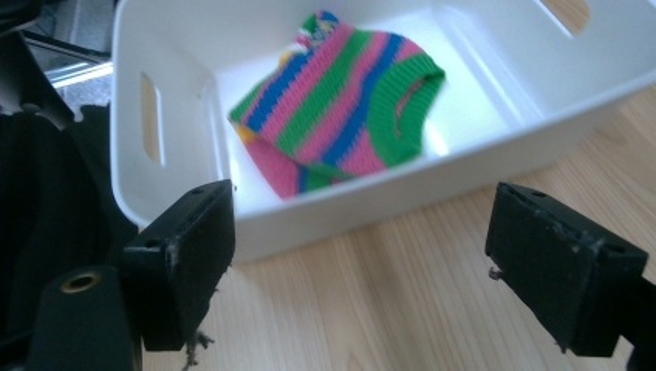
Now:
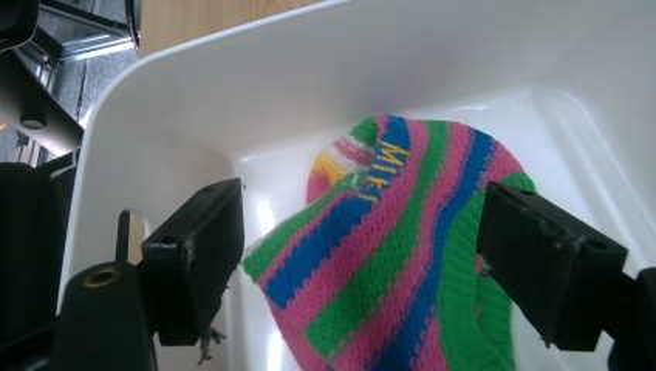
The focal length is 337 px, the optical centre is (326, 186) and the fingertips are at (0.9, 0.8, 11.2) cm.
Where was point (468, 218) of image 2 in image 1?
[387, 79]
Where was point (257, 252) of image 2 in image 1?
[240, 104]
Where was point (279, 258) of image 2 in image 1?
[255, 101]
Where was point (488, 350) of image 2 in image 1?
[404, 146]
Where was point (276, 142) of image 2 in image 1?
[247, 60]
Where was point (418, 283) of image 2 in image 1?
[352, 107]
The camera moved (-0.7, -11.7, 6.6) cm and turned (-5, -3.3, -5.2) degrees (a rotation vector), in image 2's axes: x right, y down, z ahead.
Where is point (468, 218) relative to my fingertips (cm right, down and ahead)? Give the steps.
Match in image 1: (387, 79)
Lens distortion: small
With the camera's turn undone = (387, 79) rotated by (5, 3.3, 5.2) degrees = (421, 51)
Disparity in y = 51 − 218 = -167 px
Pixels from centre = 51 − 186 = -135 px
Depth = (focal length × move down − pixels from centre × move ahead) / disparity = (337 × (-11.7) − (-135) × 6.6) / (-167) = (-3942.9 − (-891)) / (-167) = -3051.9 / (-167) = 18.3 cm
Right of the camera = (x − centre x) × depth / focal length = (468 − 326) × 18.3 / 337 = 7.7 cm
Down from the camera = (y − centre y) × depth / focal length = (218 − 186) × 18.3 / 337 = 1.7 cm
From the fingertips = (right, down, depth) − fingertips = (7.7, 1.7, 18.3) − (0.9, 0.8, 11.2) = (6.8, 0.9, 7.1) cm
If I closed now, would that point be between the fingertips? no
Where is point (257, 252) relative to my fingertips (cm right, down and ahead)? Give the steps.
Match in image 1: (240, 104)
Lens distortion: small
With the camera's turn undone = (240, 104) rotated by (5, 3.3, 5.2) degrees = (268, 67)
Disparity in y = 67 − 252 = -185 px
Pixels from centre = 67 − 186 = -119 px
Depth = (focal length × move down − pixels from centre × move ahead) / disparity = (337 × (-11.7) − (-119) × 6.6) / (-185) = (-3942.9 − (-785.4)) / (-185) = -3157.5 / (-185) = 17.1 cm
Right of the camera = (x − centre x) × depth / focal length = (257 − 326) × 17.1 / 337 = -3.5 cm
Down from the camera = (y − centre y) × depth / focal length = (252 − 186) × 17.1 / 337 = 3.3 cm
From the fingertips = (right, down, depth) − fingertips = (-3.5, 3.3, 17.1) − (0.9, 0.8, 11.2) = (-4.4, 2.5, 5.9) cm
If I closed now, would that point be between the fingertips? no
